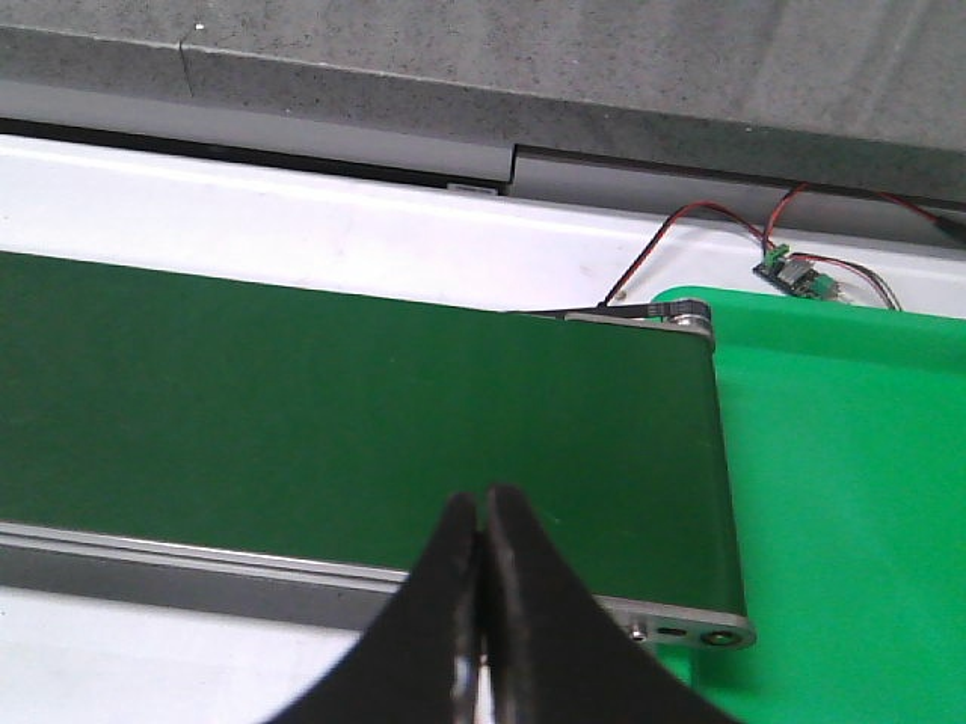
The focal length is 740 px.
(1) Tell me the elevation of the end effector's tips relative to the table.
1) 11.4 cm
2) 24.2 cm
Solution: 2
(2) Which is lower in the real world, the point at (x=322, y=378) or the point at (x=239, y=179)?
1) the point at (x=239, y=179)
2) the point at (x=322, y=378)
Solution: 1
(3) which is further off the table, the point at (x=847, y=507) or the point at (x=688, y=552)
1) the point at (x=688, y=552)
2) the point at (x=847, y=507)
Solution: 1
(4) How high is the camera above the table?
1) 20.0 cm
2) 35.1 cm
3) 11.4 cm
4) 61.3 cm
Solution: 2
